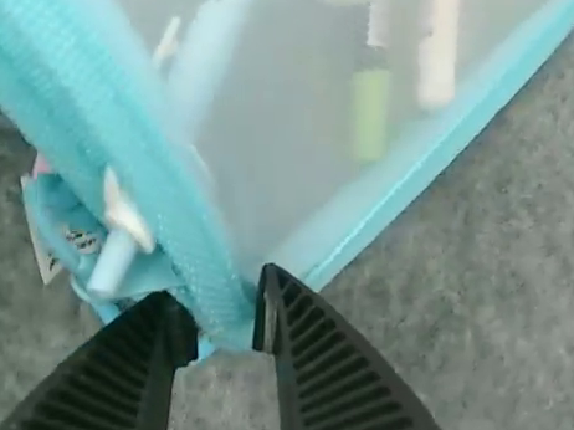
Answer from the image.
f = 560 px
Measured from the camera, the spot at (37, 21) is 7.9 cm away.
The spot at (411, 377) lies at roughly 19.4 cm from the camera.
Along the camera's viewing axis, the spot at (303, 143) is 16.9 cm out.
